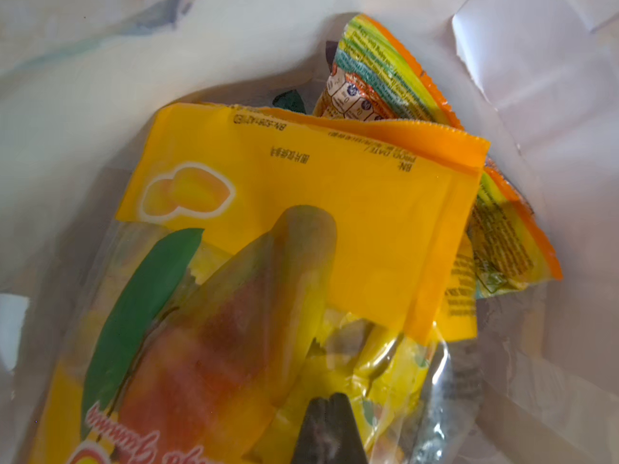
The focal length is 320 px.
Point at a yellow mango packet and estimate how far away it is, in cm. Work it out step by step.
Pixel: (277, 261)
Edges: (91, 282), (419, 389)
Size in pixels = sqrt((419 - 91)**2 + (389 - 282)**2) = 345 px
Actual size ~ 11.2 cm
Depth = focal length * actual size / size in pixels = 320 * 11.2 / 345 = 10.4 cm
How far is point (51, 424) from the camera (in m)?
0.103
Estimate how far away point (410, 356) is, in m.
0.088
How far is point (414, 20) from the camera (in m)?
0.108
